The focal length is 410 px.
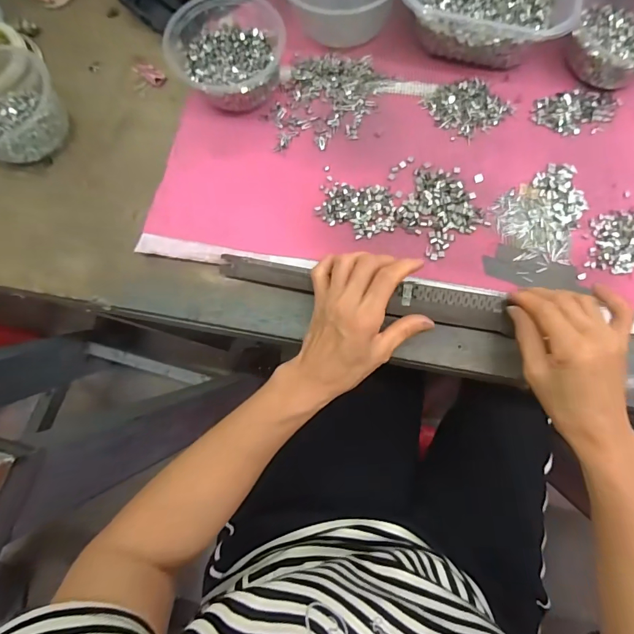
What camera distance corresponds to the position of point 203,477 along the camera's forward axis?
358 mm

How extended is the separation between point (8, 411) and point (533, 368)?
1.224m

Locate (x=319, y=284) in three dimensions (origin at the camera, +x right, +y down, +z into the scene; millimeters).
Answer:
(4, -31, 366)

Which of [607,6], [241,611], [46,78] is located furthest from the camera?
[46,78]

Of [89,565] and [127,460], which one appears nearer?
[89,565]

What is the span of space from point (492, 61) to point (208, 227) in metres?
0.347

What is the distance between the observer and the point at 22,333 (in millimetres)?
1087

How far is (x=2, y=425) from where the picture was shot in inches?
42.40

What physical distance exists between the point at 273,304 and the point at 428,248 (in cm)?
16.1

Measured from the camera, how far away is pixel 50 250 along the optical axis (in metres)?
0.429

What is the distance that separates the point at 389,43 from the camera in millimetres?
426

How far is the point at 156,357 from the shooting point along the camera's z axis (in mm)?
1117

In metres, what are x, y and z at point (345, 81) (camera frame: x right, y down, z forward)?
(0.032, -0.259, 0.425)

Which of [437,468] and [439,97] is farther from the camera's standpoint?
[437,468]

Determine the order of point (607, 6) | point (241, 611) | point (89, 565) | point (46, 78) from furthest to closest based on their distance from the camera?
point (46, 78) → point (607, 6) → point (89, 565) → point (241, 611)

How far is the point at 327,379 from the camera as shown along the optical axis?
0.350 meters

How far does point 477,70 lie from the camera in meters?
0.413

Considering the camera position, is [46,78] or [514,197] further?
[46,78]

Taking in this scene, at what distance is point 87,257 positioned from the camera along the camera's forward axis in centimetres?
42.8

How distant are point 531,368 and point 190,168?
37.6cm

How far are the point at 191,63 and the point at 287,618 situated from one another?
0.473 meters

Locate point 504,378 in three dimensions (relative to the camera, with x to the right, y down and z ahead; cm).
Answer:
(18.4, 5.8, 38.6)

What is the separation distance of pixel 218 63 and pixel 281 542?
502mm
